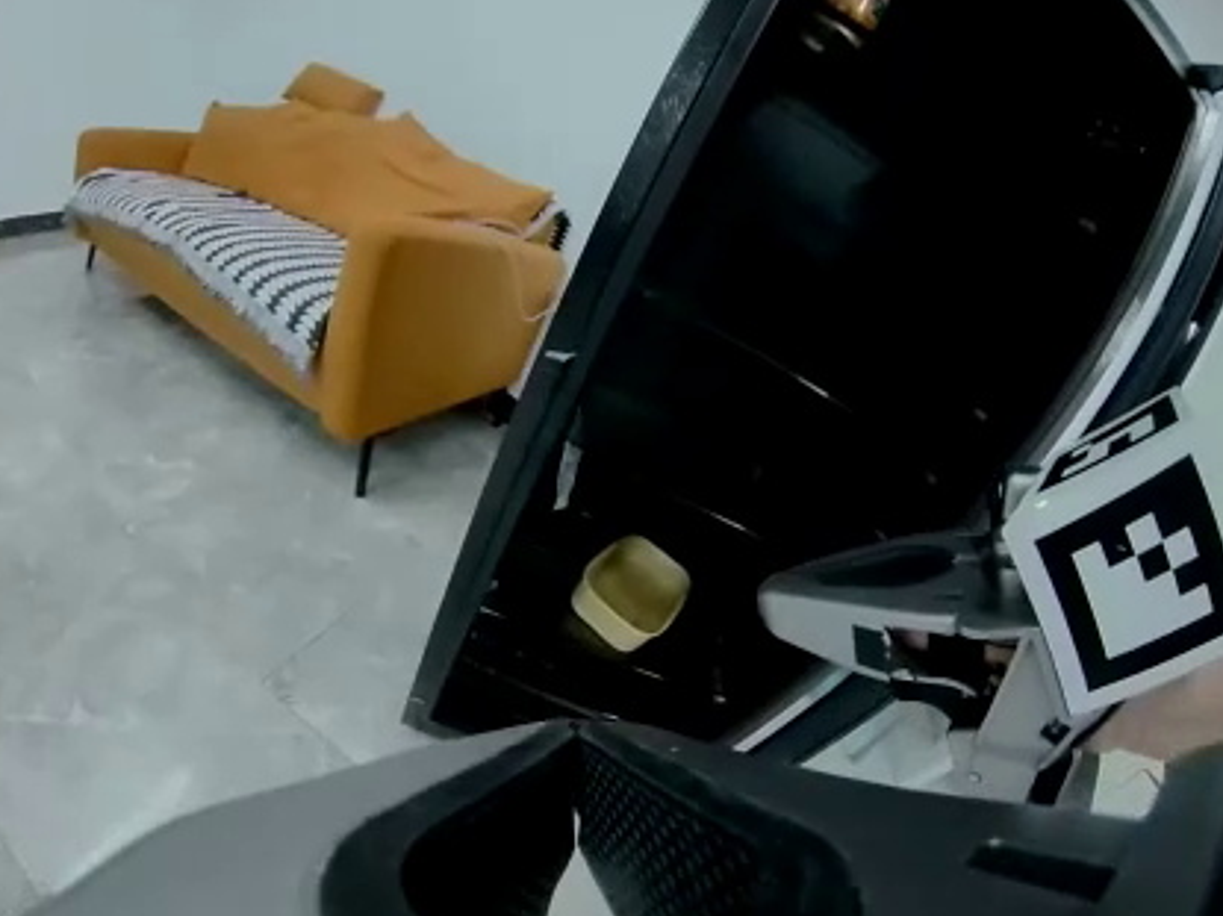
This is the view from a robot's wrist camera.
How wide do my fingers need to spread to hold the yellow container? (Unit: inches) That'd be about 4.7 inches.
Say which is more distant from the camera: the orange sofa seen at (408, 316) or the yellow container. The orange sofa.
